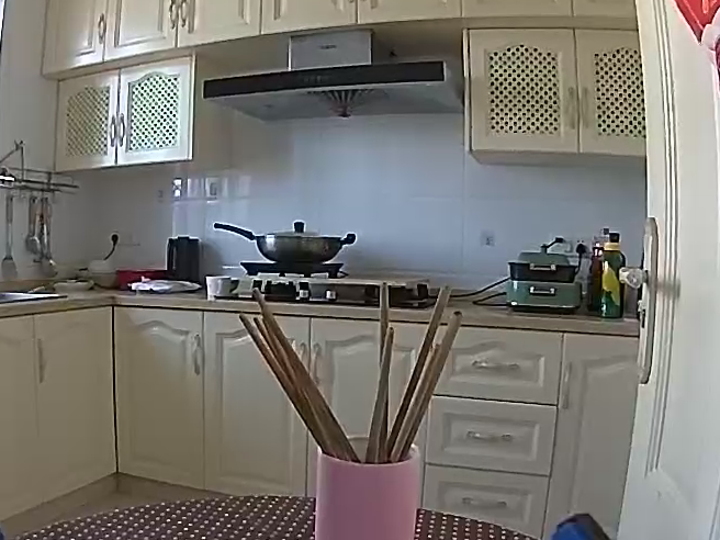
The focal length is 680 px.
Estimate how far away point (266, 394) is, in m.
2.255
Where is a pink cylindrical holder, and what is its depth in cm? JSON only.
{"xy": [366, 505], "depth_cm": 48.1}
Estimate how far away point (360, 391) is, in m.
2.112
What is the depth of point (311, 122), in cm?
258.5
